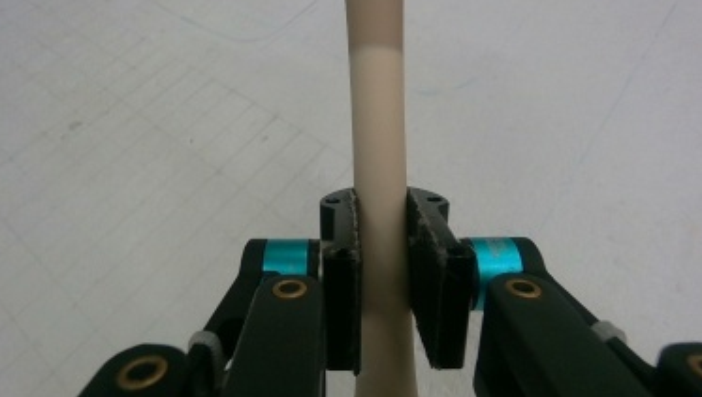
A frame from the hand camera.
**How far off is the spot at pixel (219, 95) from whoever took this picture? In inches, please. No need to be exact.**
10 inches.

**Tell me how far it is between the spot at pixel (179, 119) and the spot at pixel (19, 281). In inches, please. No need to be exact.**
5 inches.

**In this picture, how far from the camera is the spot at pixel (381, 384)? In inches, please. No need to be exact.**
4 inches.

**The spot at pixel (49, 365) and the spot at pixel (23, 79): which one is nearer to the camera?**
The spot at pixel (49, 365).

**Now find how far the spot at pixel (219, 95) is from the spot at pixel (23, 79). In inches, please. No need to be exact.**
6 inches.

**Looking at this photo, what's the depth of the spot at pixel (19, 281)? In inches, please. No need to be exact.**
8 inches.

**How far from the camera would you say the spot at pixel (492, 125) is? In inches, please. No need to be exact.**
9 inches.

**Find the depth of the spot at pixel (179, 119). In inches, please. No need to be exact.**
10 inches.

